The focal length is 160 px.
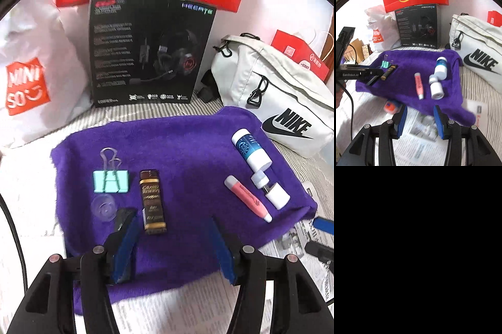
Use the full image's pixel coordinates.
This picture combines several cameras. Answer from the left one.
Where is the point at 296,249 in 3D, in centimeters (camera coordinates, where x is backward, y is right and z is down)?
(-15.9, 20.4, 12.6)

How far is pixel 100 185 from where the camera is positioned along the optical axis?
178 mm

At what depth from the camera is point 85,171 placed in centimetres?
19.0

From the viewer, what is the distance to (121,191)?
18.3 cm

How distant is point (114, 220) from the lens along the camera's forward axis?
0.165 meters

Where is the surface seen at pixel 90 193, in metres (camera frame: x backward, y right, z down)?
(-0.178, -0.095, 0.031)

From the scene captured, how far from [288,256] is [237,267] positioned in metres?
0.031

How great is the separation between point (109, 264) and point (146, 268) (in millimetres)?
91

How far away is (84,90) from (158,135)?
0.180 metres

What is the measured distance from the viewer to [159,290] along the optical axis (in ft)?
0.397

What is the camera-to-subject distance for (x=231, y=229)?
17.2cm

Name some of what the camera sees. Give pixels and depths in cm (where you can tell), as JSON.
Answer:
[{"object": "purple towel", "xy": [188, 143], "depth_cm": 24.9}, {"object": "pink highlighter", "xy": [247, 198], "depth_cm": 18.9}, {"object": "small white USB light", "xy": [269, 189], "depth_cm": 19.6}, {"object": "clear disc", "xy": [104, 205]}, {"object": "white waist bag", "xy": [286, 103], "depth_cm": 23.2}, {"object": "brown lighter", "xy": [152, 203], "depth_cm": 17.3}]

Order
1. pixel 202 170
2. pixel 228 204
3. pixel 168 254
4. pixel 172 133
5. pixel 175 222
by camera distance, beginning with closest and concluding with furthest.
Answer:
1. pixel 168 254
2. pixel 175 222
3. pixel 228 204
4. pixel 202 170
5. pixel 172 133

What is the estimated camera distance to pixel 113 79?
0.253 metres

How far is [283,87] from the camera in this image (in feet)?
0.731

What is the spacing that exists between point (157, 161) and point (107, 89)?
18.3cm

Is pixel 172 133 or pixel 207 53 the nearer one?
pixel 172 133

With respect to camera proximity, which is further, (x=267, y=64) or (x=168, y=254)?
(x=267, y=64)
